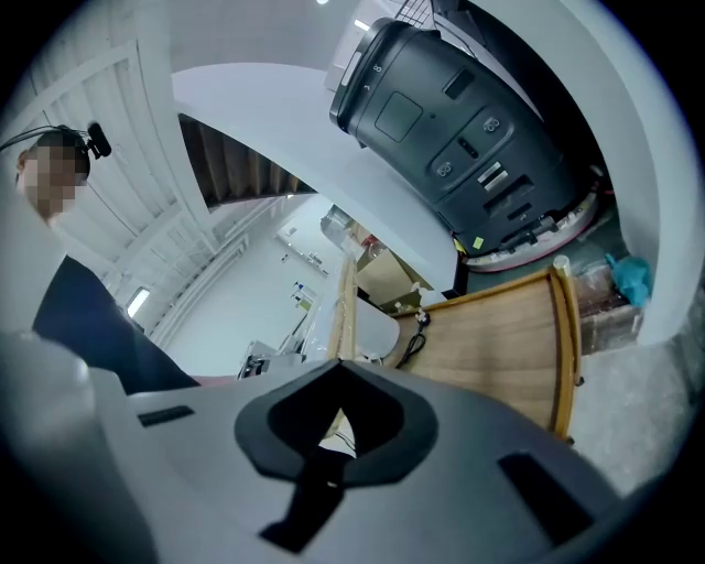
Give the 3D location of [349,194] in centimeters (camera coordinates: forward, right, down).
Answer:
(67.9, 1.5, -37.9)

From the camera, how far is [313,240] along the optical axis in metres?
3.093

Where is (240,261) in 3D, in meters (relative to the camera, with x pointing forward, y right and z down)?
(2.752, -1.936, -0.359)

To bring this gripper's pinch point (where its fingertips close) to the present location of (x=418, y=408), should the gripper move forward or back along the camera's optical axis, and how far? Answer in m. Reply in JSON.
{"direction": "back", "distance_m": 0.053}

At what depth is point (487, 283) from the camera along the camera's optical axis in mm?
667

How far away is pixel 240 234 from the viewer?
8.305ft

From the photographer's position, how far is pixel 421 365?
32.9 centimetres

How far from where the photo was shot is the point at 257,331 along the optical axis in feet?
8.442

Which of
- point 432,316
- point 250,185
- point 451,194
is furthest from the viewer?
point 250,185

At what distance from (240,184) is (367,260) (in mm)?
1866

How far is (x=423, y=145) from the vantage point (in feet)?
1.517

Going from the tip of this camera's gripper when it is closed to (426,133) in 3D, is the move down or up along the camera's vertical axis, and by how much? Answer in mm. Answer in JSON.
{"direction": "up", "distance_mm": 557}

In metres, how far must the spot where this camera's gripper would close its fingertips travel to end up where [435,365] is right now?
0.293

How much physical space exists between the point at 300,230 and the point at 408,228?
8.891ft

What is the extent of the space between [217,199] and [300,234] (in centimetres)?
160.1

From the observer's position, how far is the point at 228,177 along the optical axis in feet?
5.100

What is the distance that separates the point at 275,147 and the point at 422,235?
0.836m

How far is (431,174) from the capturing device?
528mm

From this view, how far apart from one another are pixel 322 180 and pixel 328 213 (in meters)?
1.194

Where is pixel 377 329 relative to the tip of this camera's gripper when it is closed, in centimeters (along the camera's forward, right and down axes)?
(35.9, 9.6, 8.8)

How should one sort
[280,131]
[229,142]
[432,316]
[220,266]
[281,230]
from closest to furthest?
[432,316], [280,131], [229,142], [220,266], [281,230]

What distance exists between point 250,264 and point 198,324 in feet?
4.606

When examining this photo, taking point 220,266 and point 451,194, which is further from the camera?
point 220,266

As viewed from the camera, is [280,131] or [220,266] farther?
[220,266]

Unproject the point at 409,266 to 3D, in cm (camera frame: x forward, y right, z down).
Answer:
(79.3, 31.2, -7.5)

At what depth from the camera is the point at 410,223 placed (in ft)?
2.555
